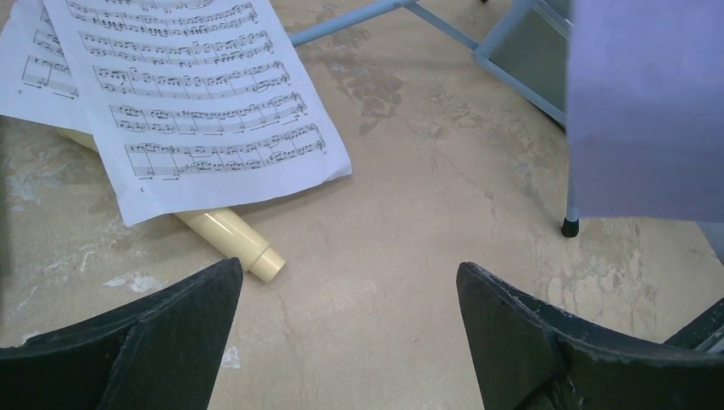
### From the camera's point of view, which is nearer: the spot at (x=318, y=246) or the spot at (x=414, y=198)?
the spot at (x=318, y=246)

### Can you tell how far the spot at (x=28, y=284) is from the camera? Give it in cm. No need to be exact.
26 centimetres

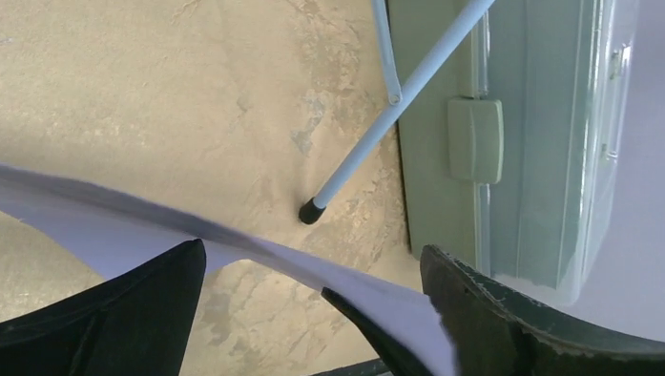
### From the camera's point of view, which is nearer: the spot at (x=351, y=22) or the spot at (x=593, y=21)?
the spot at (x=593, y=21)

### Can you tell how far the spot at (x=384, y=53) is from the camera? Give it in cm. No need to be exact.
31 centimetres

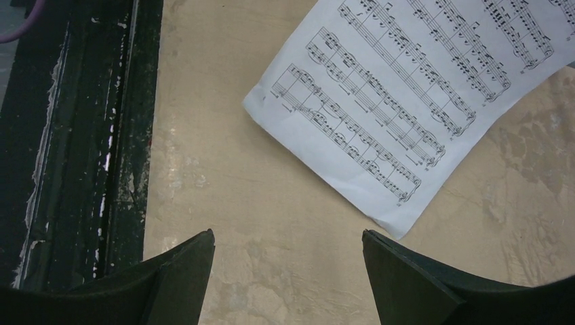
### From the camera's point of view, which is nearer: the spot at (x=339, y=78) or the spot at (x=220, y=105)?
the spot at (x=339, y=78)

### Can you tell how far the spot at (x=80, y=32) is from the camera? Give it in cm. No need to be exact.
33 centimetres

